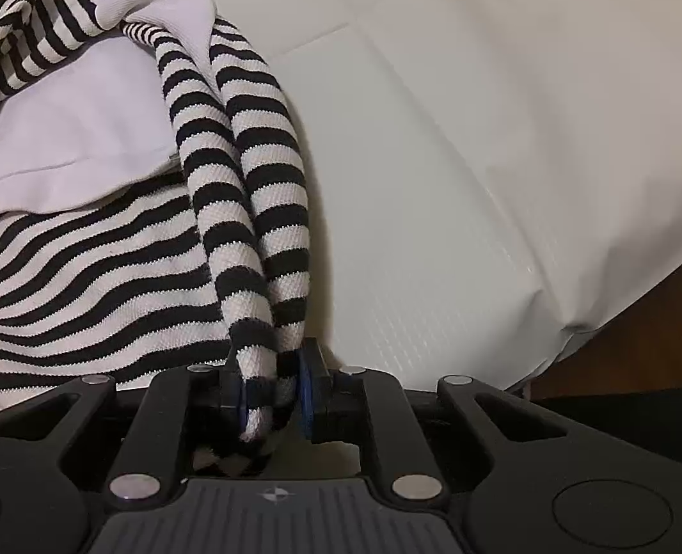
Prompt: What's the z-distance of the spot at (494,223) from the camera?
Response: Close to 0.189 meters.

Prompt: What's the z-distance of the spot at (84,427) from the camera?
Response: Close to 0.069 meters.

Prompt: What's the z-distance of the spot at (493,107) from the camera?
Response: Close to 0.206 meters.

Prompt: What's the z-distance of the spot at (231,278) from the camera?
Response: Close to 0.129 meters.

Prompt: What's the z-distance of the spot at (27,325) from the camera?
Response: Close to 0.181 meters.

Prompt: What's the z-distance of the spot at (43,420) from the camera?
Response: Close to 0.071 meters.

